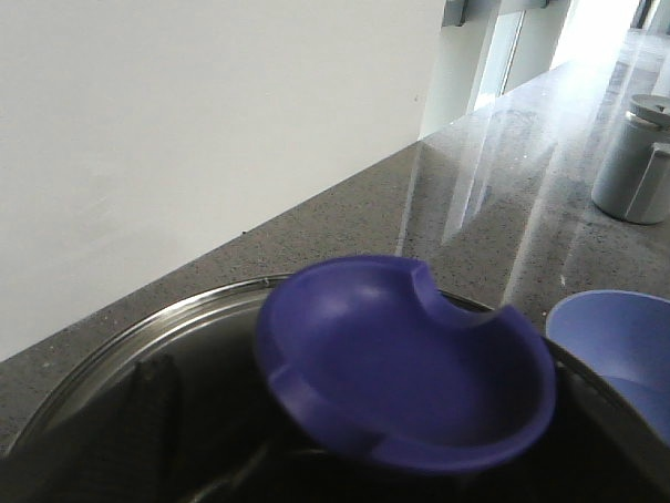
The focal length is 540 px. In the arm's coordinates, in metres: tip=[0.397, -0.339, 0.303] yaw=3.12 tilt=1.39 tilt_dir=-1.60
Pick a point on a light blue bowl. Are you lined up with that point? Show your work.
Light blue bowl: at (646, 342)
Going straight down, the gripper lands at: (352, 399)
Error right in the picture ≈ 0.212 m
Error up in the picture ≈ 0.200 m
Picture right, in the arm's axes = (cos(yaw), sin(yaw)) = (cos(3.12), sin(3.12)) = (-1.000, 0.022)
Picture up, in the arm's axes = (-sin(yaw), cos(yaw)) = (-0.022, -1.000)
Move = error right * picture right + error up * picture up = 0.212 * (-1.000, 0.022) + 0.200 * (-0.022, -1.000) = (-0.216, -0.195) m
Goal = tip + move = (0.397, -0.339) + (-0.216, -0.195) = (0.181, -0.534) m
Length of the move = sqrt((-0.216)^2 + (-0.195)^2) = 0.291 m
Lined up (within 0.02 m)? 0.291 >= 0.02, so no
